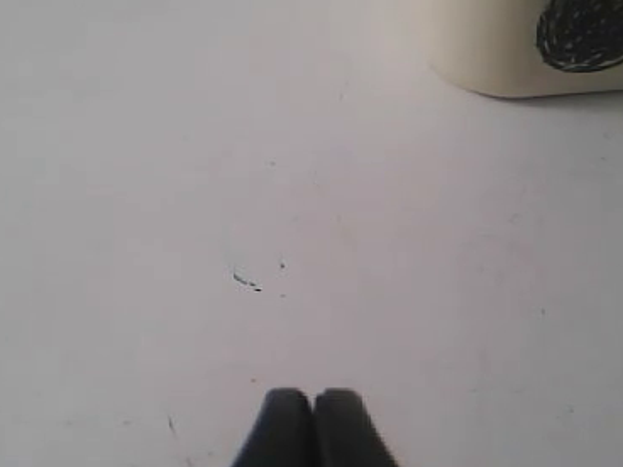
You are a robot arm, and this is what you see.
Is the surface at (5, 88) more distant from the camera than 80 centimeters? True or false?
False
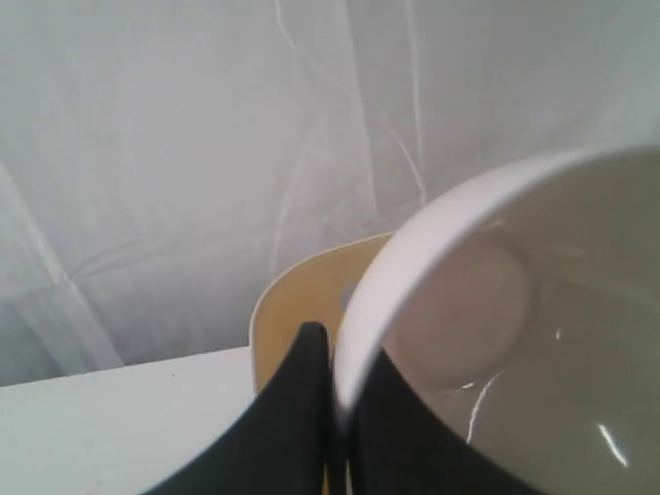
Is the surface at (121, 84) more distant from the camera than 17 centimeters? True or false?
True
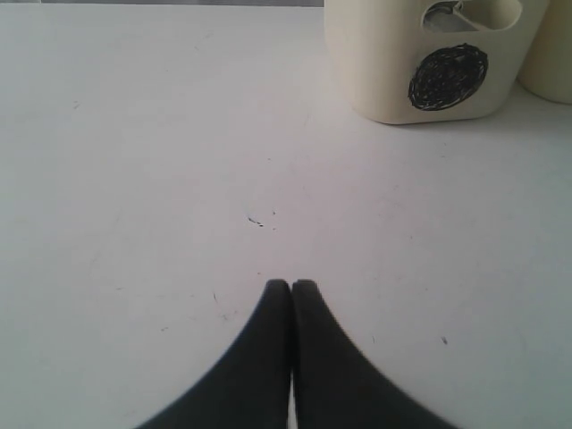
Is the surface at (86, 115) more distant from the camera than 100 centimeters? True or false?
False
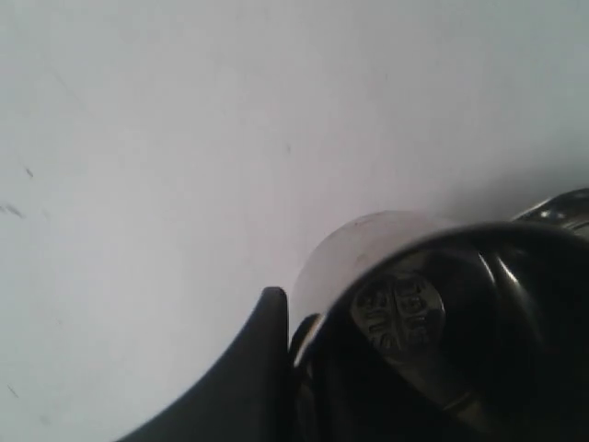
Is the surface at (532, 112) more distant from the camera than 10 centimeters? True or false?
True
